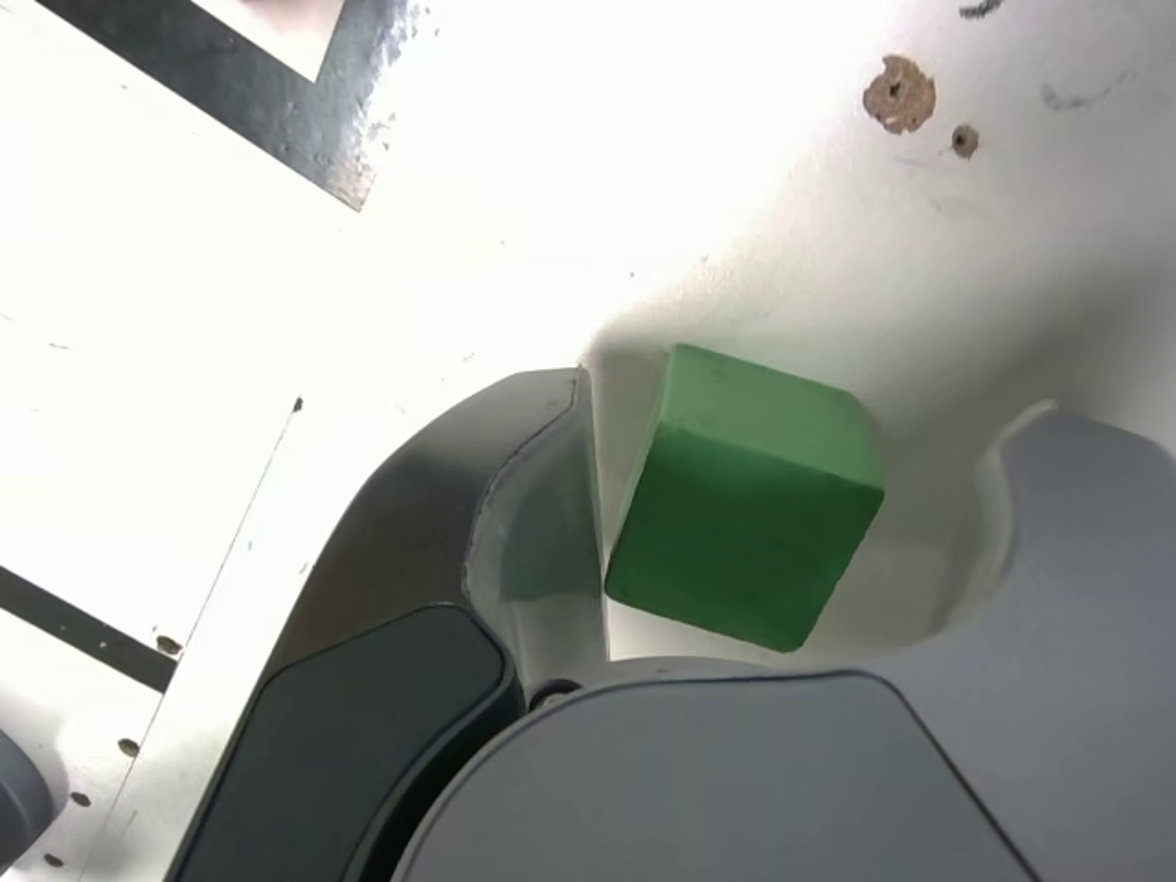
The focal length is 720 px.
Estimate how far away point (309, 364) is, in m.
0.173
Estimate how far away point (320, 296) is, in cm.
16.4
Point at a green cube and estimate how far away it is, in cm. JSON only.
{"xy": [746, 497], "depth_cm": 12.0}
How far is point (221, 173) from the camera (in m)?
0.154
